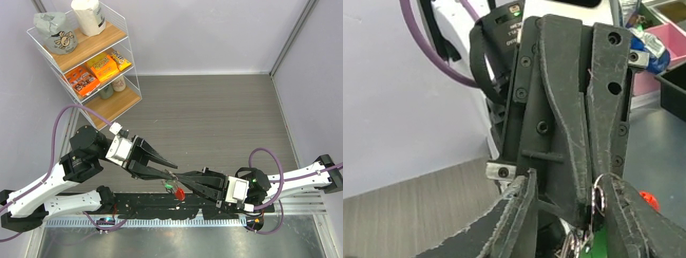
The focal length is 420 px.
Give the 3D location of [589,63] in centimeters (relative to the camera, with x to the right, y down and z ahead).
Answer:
(4.0, -3.5, 22.0)

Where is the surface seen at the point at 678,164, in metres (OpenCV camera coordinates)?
(0.298, 0.064, 0.717)

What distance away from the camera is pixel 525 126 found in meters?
0.226

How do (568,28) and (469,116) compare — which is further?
(469,116)

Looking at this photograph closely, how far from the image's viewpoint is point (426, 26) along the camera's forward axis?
52.8 centimetres

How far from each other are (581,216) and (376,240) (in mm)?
668

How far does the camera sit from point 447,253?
0.082m

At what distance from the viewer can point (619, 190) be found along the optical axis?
12.0 cm

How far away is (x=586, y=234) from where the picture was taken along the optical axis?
0.490 feet

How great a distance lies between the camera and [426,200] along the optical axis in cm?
79.7

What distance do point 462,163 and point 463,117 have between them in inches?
3.64

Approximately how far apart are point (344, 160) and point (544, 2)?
698 millimetres

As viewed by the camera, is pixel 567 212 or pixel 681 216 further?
pixel 681 216

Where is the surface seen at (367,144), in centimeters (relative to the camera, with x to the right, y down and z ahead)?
(-27.4, 2.9, 83.8)

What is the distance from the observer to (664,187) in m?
0.685

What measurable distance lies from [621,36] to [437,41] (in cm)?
35.6

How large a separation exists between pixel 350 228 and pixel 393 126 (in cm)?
19.6

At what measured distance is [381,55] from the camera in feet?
2.467

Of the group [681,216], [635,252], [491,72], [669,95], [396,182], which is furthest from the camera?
[396,182]

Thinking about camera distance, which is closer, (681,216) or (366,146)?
(681,216)

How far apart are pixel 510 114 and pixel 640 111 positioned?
66.9 centimetres

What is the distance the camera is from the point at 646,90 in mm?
892

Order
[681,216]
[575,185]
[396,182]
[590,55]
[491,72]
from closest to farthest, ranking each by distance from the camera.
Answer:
[575,185], [590,55], [491,72], [681,216], [396,182]
